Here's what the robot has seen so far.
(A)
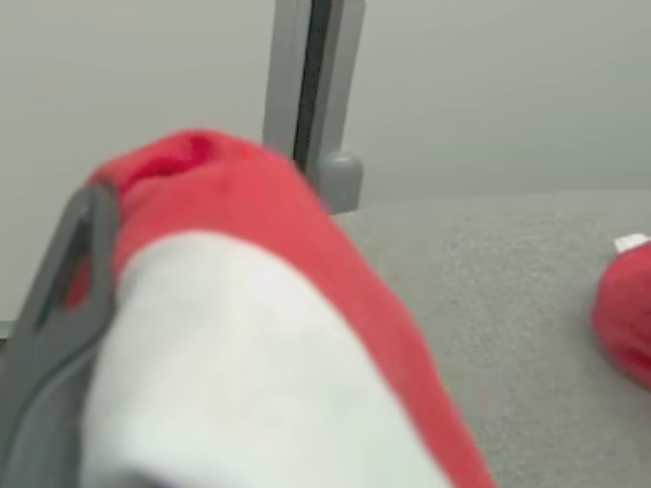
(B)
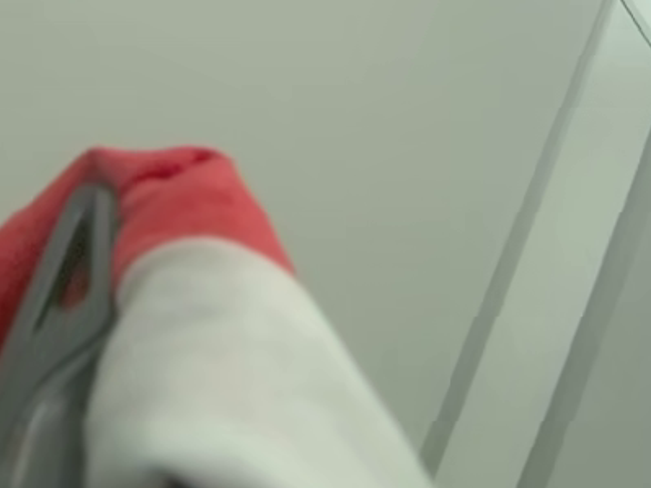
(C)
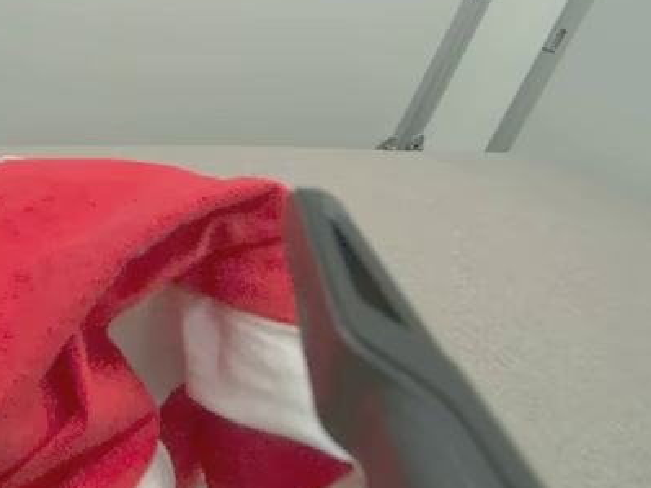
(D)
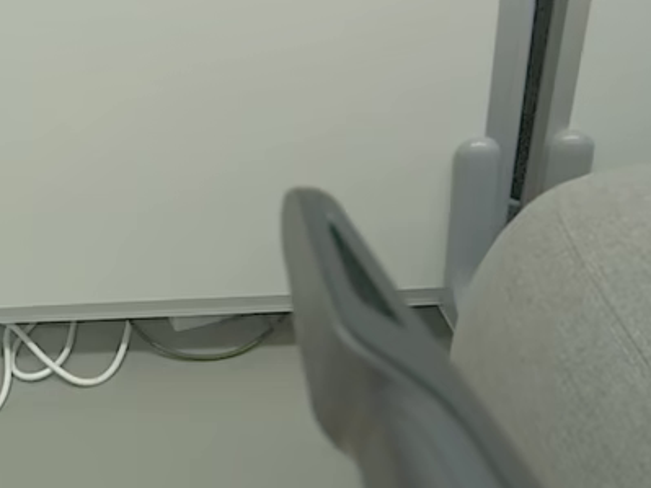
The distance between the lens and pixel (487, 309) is 494mm.
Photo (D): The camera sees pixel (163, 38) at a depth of 653mm.
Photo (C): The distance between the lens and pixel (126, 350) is 178mm.
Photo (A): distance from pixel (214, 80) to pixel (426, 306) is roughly 339mm
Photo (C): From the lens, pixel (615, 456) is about 411mm away.
